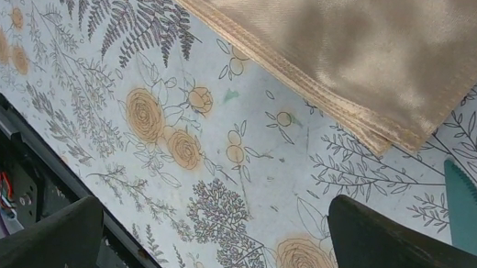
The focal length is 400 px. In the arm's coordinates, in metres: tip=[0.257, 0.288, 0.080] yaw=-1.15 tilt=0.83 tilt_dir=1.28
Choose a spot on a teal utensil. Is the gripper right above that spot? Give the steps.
Teal utensil: pixel (469, 213)
Spot straight below the gripper: (310, 147)
Gap right in the image ≈ 0.074 m
Gap up in the image ≈ -0.011 m
Image right, in the arm's axes = (cos(yaw), sin(yaw)) = (cos(-1.15), sin(-1.15)) = (0.408, -0.913)
Image up, in the arm's axes = (-sin(yaw), cos(yaw)) = (0.913, 0.408)
Move = gap right * image right + gap up * image up = 0.074 * (0.408, -0.913) + (-0.011) * (0.913, 0.408) = (0.020, -0.072) m
Goal = tip + move = (0.257, 0.288) + (0.020, -0.072) = (0.277, 0.216) m
Length of the move = sqrt(0.020^2 + (-0.072)^2) = 0.075 m
Lined up (within 0.02 m)? 0.075 >= 0.02, so no
